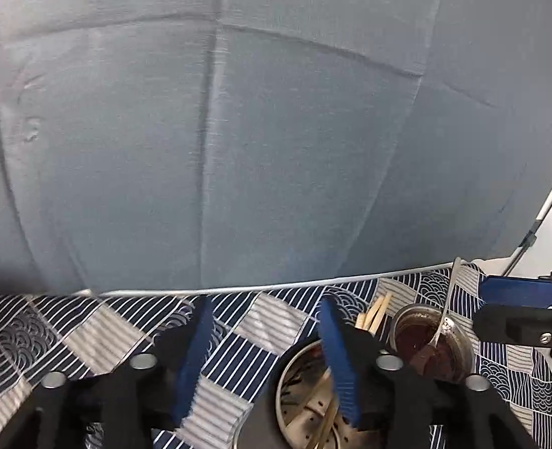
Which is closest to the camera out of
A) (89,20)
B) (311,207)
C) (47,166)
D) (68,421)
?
(68,421)

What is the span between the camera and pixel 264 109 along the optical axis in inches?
9.96

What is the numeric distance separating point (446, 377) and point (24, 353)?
1.782 feet

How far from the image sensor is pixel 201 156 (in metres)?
0.266

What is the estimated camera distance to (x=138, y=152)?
0.803ft

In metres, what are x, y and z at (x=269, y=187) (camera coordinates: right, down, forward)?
(-0.006, -0.037, 0.310)

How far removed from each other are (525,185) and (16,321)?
0.874 metres

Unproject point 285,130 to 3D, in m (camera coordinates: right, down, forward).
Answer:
(0.009, -0.085, 0.271)

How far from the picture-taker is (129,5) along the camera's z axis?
0.164 meters

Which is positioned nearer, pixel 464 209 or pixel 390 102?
pixel 390 102

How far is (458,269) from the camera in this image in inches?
21.91

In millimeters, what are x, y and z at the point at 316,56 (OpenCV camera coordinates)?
(35, -141, 232)

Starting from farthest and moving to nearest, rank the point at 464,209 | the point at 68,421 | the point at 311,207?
the point at 464,209 → the point at 311,207 → the point at 68,421

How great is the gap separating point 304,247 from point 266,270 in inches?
2.26

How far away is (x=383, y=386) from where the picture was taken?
75 millimetres

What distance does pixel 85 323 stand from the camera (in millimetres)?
309

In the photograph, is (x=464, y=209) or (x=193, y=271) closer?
(x=193, y=271)

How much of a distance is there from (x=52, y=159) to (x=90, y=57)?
0.100 metres

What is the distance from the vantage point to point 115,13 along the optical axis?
0.539 ft

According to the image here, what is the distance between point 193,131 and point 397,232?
1.043 feet

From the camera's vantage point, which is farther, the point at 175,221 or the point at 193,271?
the point at 193,271

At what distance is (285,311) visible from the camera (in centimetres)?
40.0

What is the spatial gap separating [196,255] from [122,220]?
97 millimetres
